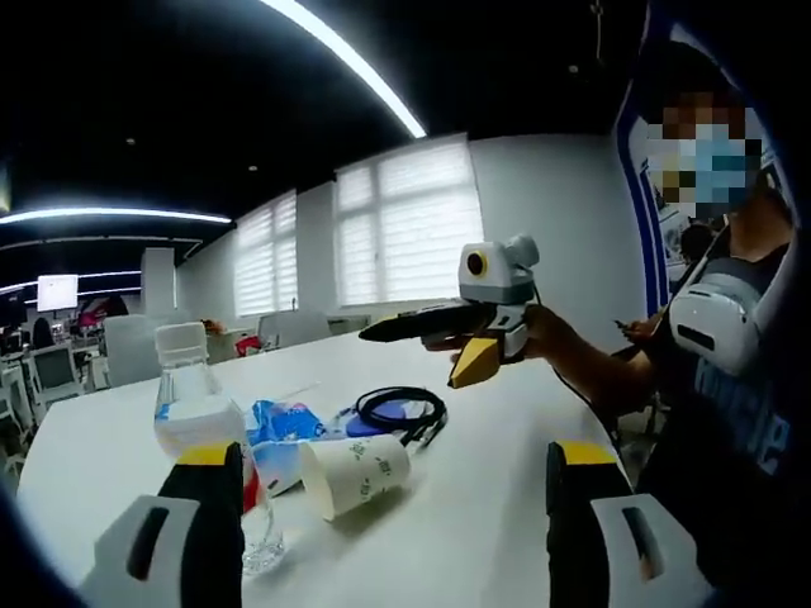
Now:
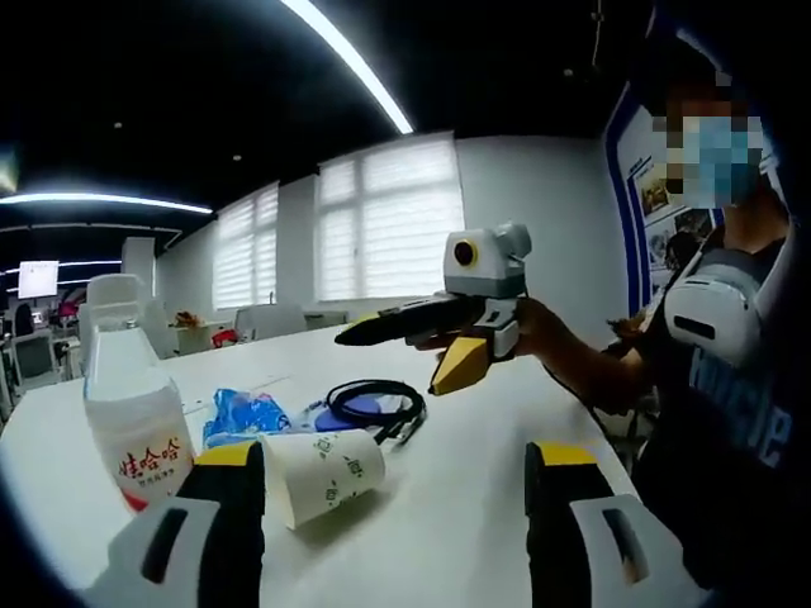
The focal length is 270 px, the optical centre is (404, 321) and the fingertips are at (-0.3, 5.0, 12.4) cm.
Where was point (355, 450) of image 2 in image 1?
[385, 452]
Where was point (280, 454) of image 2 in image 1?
[322, 457]
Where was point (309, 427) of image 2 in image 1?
[341, 432]
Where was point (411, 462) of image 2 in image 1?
[431, 463]
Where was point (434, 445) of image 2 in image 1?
[454, 446]
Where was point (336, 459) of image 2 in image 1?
[369, 460]
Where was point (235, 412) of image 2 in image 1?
[274, 421]
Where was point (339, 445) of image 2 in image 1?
[371, 448]
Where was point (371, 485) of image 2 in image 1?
[398, 482]
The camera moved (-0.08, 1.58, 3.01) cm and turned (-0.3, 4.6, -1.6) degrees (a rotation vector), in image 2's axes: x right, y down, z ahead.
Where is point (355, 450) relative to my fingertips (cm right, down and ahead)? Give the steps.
In image 1: (385, 452)
Lens distortion: small
Corrected for the turn = (385, 452) rotated by (0.3, -4.6, 1.6) degrees = (359, 451)
Shift in x = 359 - 355 = 4 px, too small to triangulate
Estimated depth ≈ 17.4 cm
Right of the camera ≈ -3.5 cm
Down from the camera ≈ 9.1 cm
Offset = (right, down, depth) - fingertips = (-3.5, 9.1, 17.4) - (-0.3, 5.0, 12.4) = (-3.2, 4.1, 5.0) cm
Would the fingertips close on that exact spot? no
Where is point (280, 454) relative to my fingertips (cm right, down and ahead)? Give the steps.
In image 1: (322, 457)
Lens distortion: too large to triangulate
Estimated depth ≈ 13.8 cm
Right of the camera ≈ -7.5 cm
Down from the camera ≈ 8.1 cm
Offset = (right, down, depth) - fingertips = (-7.5, 8.1, 13.8) - (-0.3, 5.0, 12.4) = (-7.2, 3.1, 1.4) cm
Would the fingertips close on that exact spot? no
